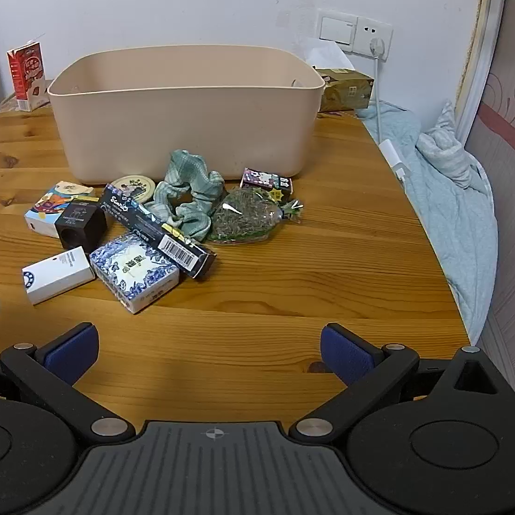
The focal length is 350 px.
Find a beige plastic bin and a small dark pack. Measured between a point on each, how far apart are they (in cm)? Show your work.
Beige plastic bin: pixel (184, 119), depth ≈ 31.8 cm
Small dark pack: pixel (266, 180), depth ≈ 35.1 cm
Offset in the image plane ≈ 9.9 cm
Depth offset = 35.1 - 31.8 = 3.3 cm
Distance = sqrt(offset in the image plane^2 + depth offset^2) = sqrt(9.9^2 + 3.3^2) = 10.4 cm
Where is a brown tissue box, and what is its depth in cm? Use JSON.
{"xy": [345, 91], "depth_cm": 55.2}
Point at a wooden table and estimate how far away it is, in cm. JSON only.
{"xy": [311, 282], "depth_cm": 29.1}
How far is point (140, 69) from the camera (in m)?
0.454
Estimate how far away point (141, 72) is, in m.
0.457
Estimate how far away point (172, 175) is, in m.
0.330
